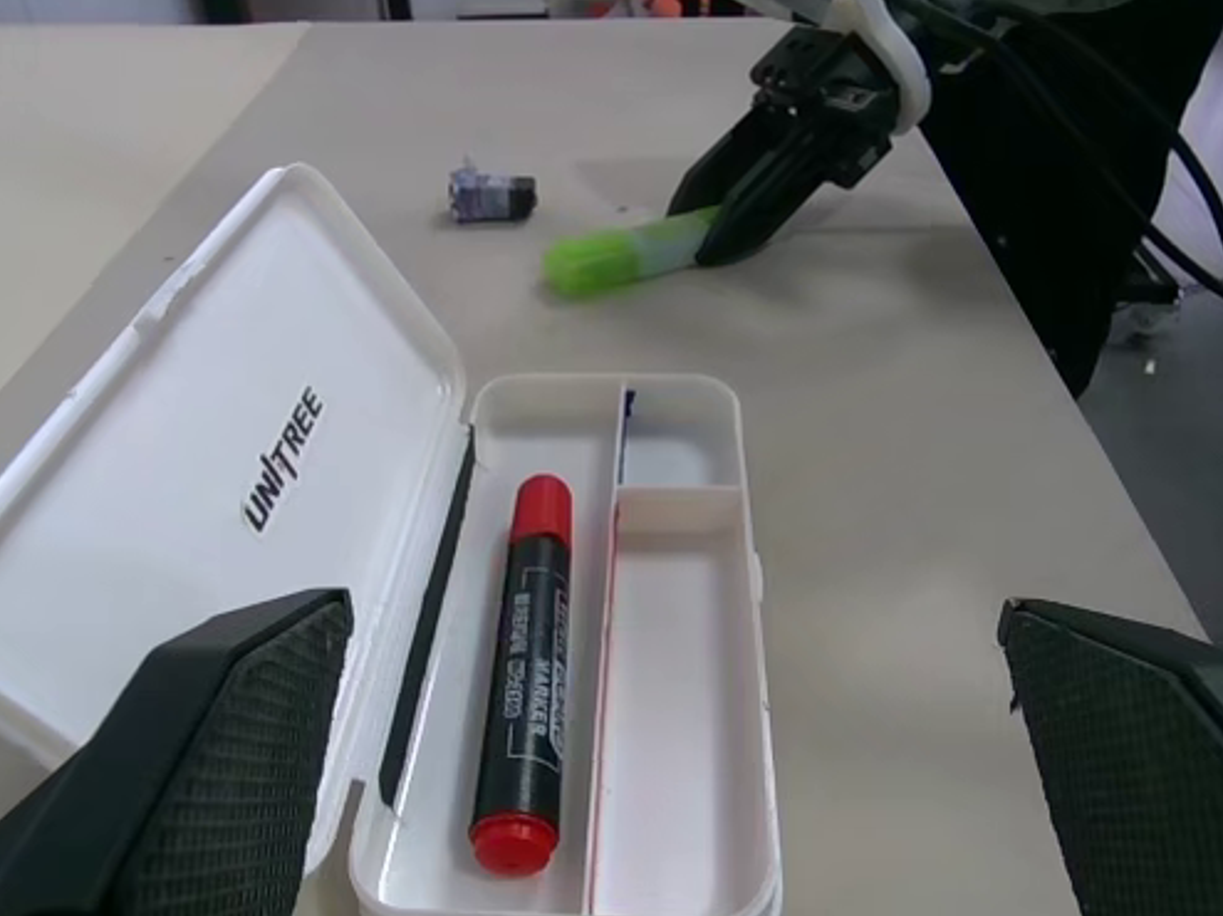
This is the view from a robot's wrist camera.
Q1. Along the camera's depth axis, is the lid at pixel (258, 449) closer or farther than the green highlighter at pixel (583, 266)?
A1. closer

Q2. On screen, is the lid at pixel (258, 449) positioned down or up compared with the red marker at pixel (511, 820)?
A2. up

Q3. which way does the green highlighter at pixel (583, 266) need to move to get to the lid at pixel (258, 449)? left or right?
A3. left

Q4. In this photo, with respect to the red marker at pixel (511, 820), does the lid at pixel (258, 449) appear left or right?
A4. left

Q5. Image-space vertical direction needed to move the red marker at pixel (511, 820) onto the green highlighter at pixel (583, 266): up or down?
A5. up

